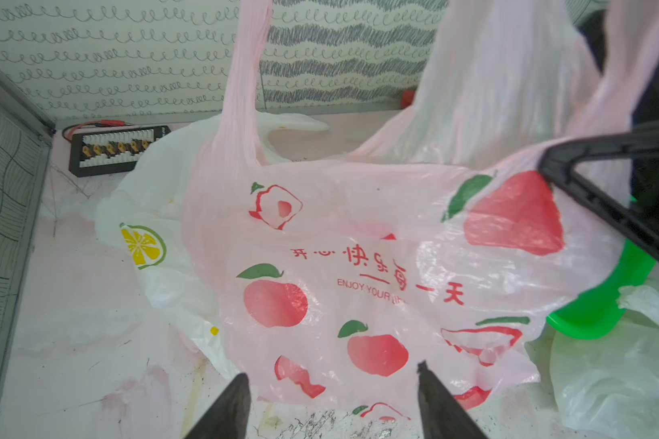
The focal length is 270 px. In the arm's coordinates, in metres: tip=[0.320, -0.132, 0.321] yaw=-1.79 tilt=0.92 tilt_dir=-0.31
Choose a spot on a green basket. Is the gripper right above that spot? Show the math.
Green basket: at (591, 315)
Spot straight below the gripper: (309, 377)
Error right in the picture ≈ 0.370 m
Error up in the picture ≈ 0.067 m
Picture right, in the arm's axes = (cos(yaw), sin(yaw)) = (cos(-1.79), sin(-1.79)) = (-0.217, -0.976)
Picture up, in the arm's axes = (-sin(yaw), cos(yaw)) = (0.976, -0.217)
Move = error right × picture right + error up × picture up = 0.370 × (-0.217, -0.976) + 0.067 × (0.976, -0.217) = (-0.015, -0.376) m
New position = tip + move = (0.320, -0.132) + (-0.015, -0.376) = (0.305, -0.508) m
Distance to move = √((-0.015)² + (-0.376)²) = 0.376 m
Lined up (within 0.02 m)? 0.376 ≥ 0.02, so no
